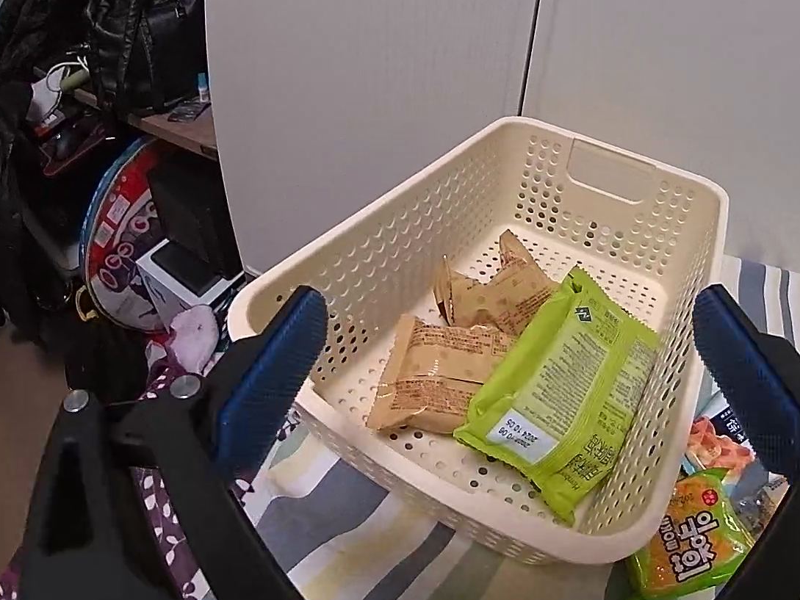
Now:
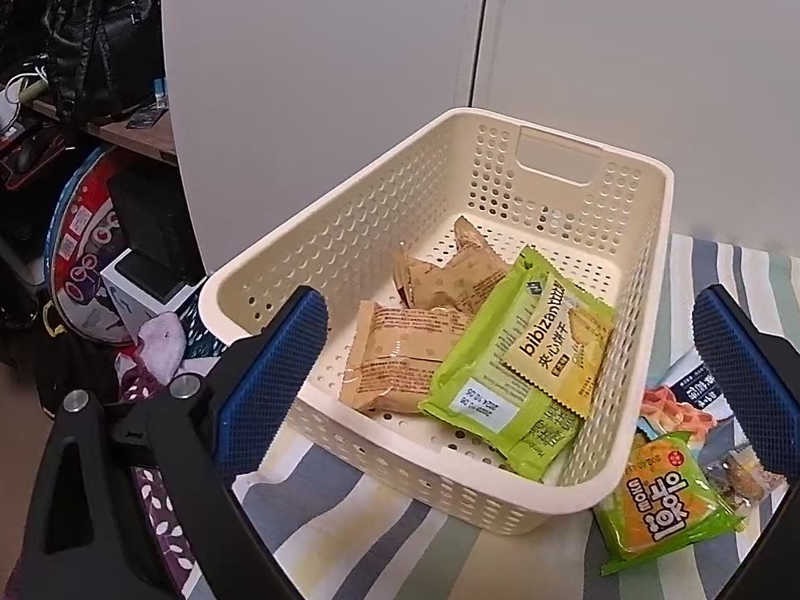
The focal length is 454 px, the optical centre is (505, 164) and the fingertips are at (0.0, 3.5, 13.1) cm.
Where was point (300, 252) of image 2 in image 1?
[339, 265]
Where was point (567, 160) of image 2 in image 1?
[619, 176]
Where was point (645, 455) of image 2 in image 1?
[678, 493]
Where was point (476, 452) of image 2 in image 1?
[507, 477]
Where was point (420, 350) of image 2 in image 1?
[459, 370]
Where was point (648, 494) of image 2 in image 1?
[677, 533]
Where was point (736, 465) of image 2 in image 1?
[769, 502]
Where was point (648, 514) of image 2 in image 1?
[675, 554]
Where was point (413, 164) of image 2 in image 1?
[460, 175]
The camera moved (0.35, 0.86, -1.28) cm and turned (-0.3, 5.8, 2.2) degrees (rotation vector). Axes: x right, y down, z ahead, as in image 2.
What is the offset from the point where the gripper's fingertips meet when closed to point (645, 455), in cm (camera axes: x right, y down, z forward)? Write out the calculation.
Same point in image 1: (678, 493)
Lens distortion: too large to triangulate
Depth ≈ 19.6 cm
Right of the camera ≈ 7.4 cm
Down from the camera ≈ 15.5 cm
From the fingertips = (right, down, depth) − fingertips = (7.4, 15.5, 19.6) − (0.0, 3.5, 13.1) = (7.4, 12.0, 6.5) cm
Would closing now pinch that exact spot? no
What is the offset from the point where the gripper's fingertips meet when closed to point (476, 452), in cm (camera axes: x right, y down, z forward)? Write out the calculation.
Same point in image 1: (507, 477)
Lens distortion: too large to triangulate
Depth ≈ 22.4 cm
Right of the camera ≈ -1.7 cm
Down from the camera ≈ 16.7 cm
From the fingertips = (right, down, depth) − fingertips = (-1.7, 16.7, 22.4) − (0.0, 3.5, 13.1) = (-1.7, 13.2, 9.3) cm
Would closing now pinch that exact spot? no
